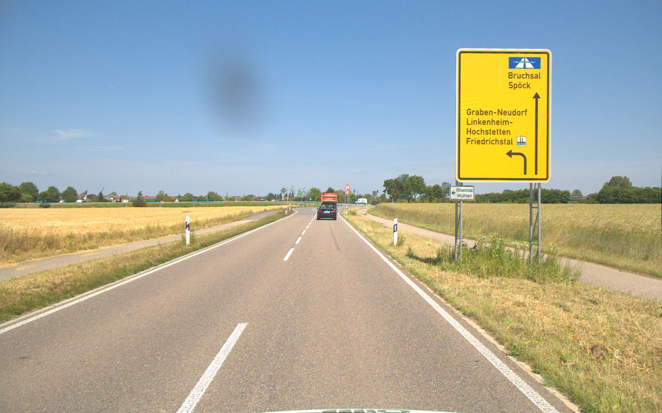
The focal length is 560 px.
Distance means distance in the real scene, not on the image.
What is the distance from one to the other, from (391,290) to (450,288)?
1.07m

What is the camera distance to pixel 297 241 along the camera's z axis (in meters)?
22.5

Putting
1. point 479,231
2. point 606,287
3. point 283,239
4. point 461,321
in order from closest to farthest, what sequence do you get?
point 461,321 < point 606,287 < point 283,239 < point 479,231

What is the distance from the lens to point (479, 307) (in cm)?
796

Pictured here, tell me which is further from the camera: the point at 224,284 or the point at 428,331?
the point at 224,284

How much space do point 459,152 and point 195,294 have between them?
7.03 metres

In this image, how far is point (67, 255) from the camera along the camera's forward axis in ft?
69.2

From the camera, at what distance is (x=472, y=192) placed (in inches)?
523

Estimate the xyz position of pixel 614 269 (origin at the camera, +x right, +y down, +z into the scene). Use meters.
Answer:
(7.91, 1.80, 15.82)

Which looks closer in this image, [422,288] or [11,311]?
[11,311]

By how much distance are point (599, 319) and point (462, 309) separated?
185cm

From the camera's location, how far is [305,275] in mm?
11829

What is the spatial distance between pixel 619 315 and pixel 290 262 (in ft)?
26.9

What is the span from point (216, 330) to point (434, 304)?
3496mm

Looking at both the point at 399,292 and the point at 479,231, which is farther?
the point at 479,231

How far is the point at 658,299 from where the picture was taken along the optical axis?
32.4 ft

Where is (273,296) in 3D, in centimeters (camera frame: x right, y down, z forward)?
(-105, 148, 926)

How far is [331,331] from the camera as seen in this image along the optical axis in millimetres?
6771

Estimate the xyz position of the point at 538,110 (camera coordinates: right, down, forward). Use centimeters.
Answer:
(480, -210, 1323)

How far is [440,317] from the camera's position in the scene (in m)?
7.71

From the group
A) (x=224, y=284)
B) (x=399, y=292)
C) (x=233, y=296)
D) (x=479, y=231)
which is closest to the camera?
(x=233, y=296)

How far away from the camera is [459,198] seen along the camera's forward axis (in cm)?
1337

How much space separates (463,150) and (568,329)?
687 centimetres
